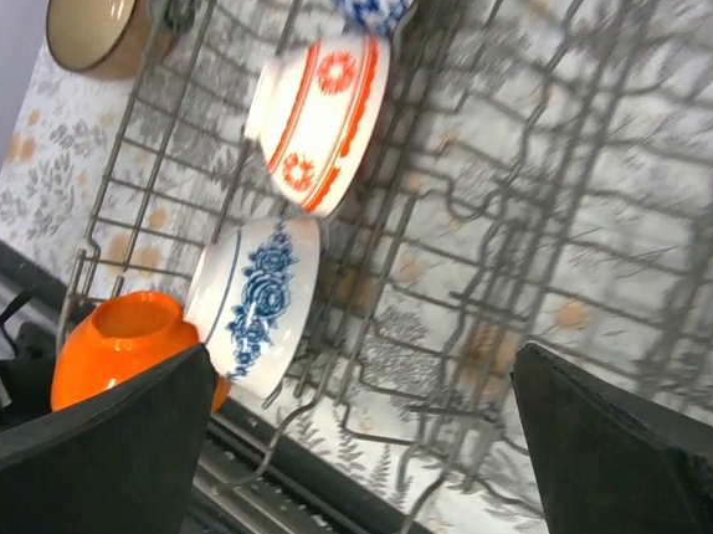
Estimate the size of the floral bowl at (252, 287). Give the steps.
Actual size ≈ 9.4 cm
Edge pixels: (225, 377), (274, 219)
Apparent size = √((274 − 225)² + (377 − 219)²) = 165 px
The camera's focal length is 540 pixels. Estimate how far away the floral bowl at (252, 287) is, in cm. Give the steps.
Depth = focal length × actual size ÷ apparent size = 540 × 9.4 ÷ 165 = 30.8 cm
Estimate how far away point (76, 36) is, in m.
0.477
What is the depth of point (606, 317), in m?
0.288
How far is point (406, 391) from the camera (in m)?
0.341
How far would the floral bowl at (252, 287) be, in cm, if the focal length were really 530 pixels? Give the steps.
Depth = focal length × actual size ÷ apparent size = 530 × 9.4 ÷ 165 = 30.2 cm
